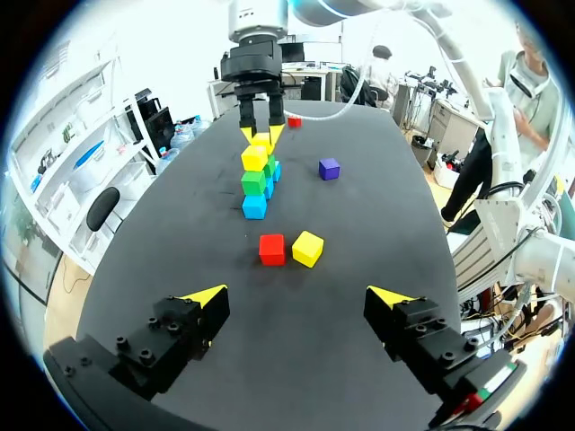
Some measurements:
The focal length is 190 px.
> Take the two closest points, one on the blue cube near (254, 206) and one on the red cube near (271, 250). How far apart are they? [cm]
5.2
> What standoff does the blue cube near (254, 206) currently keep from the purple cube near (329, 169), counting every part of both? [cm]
12.3
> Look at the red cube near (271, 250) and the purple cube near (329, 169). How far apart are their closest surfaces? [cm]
15.9
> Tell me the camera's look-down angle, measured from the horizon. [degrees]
49
